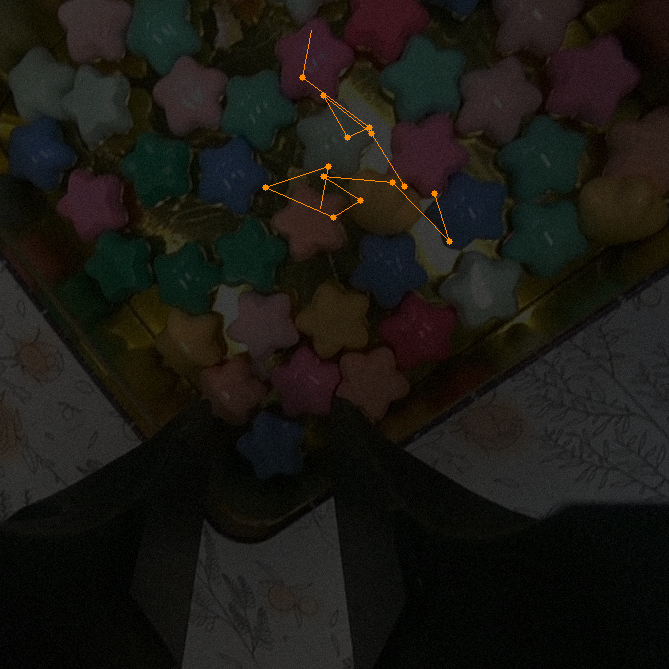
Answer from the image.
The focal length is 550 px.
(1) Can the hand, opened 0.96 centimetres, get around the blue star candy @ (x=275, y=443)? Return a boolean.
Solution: false
